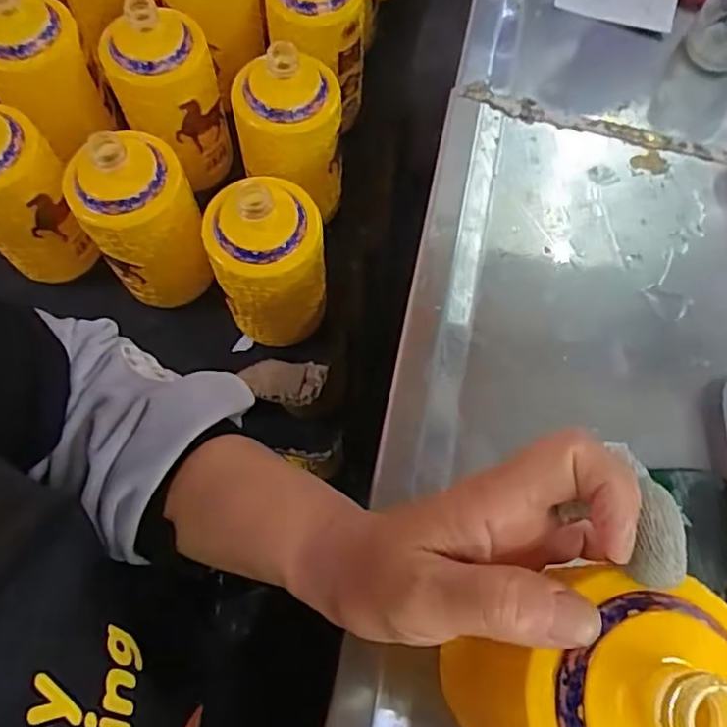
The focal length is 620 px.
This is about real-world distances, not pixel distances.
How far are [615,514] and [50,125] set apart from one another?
558mm

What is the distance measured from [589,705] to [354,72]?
564 mm

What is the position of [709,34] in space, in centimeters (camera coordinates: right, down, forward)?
(28.2, -26.8, 50.6)

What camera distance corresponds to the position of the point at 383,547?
0.736 ft

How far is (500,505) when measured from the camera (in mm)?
217

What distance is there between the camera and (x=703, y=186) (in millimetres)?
479

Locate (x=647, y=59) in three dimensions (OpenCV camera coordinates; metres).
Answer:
(0.254, -0.273, 0.557)

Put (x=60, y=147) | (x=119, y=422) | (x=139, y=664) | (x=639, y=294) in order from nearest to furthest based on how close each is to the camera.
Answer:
1. (x=139, y=664)
2. (x=119, y=422)
3. (x=639, y=294)
4. (x=60, y=147)

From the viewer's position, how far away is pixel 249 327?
55.9cm

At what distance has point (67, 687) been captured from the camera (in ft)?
0.773

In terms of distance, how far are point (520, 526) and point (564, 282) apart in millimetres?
263

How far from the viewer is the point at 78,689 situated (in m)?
0.239

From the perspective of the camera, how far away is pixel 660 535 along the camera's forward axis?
0.671 ft

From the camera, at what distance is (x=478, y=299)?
16.78 inches

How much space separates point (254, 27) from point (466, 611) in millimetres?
620

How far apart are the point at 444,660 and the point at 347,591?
0.432 ft

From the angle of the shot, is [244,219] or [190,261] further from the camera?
[190,261]

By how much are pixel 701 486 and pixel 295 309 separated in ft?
1.066

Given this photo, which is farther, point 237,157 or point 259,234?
point 237,157

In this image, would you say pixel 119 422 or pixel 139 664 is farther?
pixel 119 422

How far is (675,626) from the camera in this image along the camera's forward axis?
0.202 meters

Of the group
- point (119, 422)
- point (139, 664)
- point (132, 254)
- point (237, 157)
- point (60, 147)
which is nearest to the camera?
point (139, 664)

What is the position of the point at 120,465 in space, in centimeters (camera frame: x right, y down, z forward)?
(-11.4, 4.8, 29.3)
